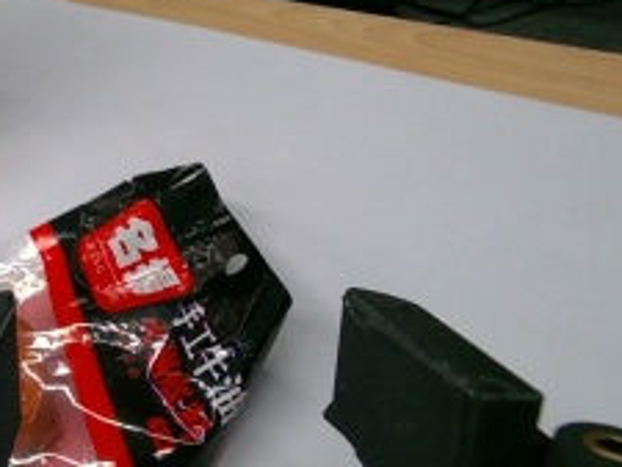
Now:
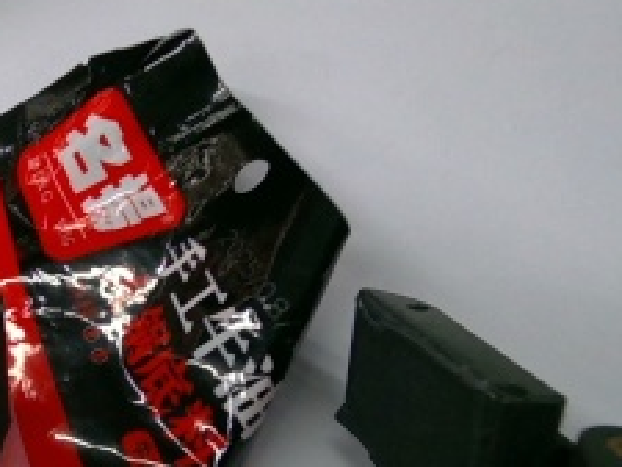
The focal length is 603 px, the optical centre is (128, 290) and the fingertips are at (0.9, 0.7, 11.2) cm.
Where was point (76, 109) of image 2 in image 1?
[121, 211]
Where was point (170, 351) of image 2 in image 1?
[179, 371]
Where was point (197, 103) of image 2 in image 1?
[204, 213]
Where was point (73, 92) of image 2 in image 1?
[120, 199]
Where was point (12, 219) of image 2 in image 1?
[75, 284]
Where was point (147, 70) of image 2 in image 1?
[172, 189]
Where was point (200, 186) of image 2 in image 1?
[203, 268]
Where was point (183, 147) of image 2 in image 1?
[194, 242]
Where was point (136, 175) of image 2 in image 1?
[161, 258]
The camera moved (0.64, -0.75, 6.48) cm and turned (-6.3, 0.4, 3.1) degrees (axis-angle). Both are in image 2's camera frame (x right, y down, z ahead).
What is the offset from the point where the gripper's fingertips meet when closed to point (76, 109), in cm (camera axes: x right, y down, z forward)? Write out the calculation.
Same point in image 1: (121, 211)
Lens distortion: small
With the camera's turn undone = (121, 211) rotated by (6.3, -0.4, -3.1) degrees = (110, 143)
Parallax in x = 110 - 76 = 34 px
Pixels from centre = 110 - 128 = -18 px
Depth = (focal length × move right - pixels from centre × move ahead) / parallax = (603 × 0.64 - (-18) × 6.48) / 34 = (385.92 - (-116.64)) / 34 = 502.56 / 34 = 14.8 cm
Right of the camera = (x - centre x) × depth / focal length = (76 - 128) × 14.8 / 603 = -1.3 cm
Down from the camera = (y - centre y) × depth / focal length = (109 - 290) × 14.8 / 603 = -4.4 cm
From the fingertips = (right, down, depth) - fingertips = (-1.3, -4.4, 14.8) - (0.9, 0.7, 11.2) = (-2.2, -5.1, 3.6) cm
If I closed now, would that point be between the fingertips? no
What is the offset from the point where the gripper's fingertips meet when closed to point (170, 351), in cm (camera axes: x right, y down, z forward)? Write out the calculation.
Same point in image 1: (179, 371)
Lens distortion: small
With the camera's turn undone = (179, 371) rotated by (6.3, -0.4, -3.1) degrees = (177, 301)
Parallax in y = 301 - 351 = -50 px
Pixels from centre = 301 - 290 = 11 px
Depth = (focal length × move down - pixels from centre × move ahead) / parallax = (603 × (-0.75) - 11 × 6.48) / (-50) = (-452.25 - 71.28) / (-50) = -523.53 / (-50) = 10.5 cm
Right of the camera = (x - centre x) × depth / focal length = (170 - 128) × 10.5 / 603 = 0.7 cm
Down from the camera = (y - centre y) × depth / focal length = (351 - 290) × 10.5 / 603 = 1.1 cm
From the fingertips = (right, down, depth) - fingertips = (0.7, 1.1, 10.5) - (0.9, 0.7, 11.2) = (-0.2, 0.4, -0.7) cm
If I closed now, would that point be between the fingertips? yes
